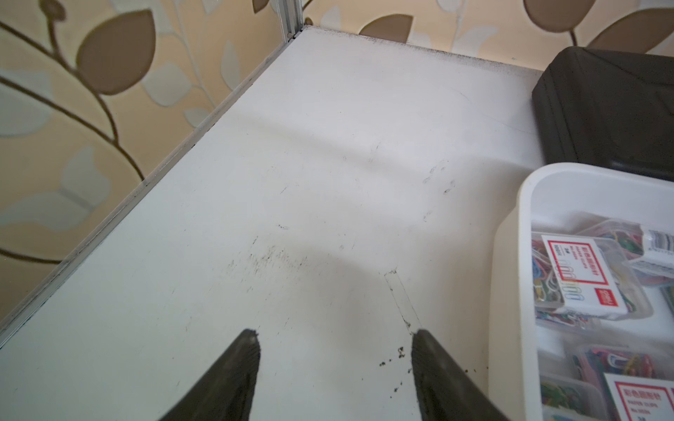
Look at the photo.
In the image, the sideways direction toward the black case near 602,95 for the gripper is right.
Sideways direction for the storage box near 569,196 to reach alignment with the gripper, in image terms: left.
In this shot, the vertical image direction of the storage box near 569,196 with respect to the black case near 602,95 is down.
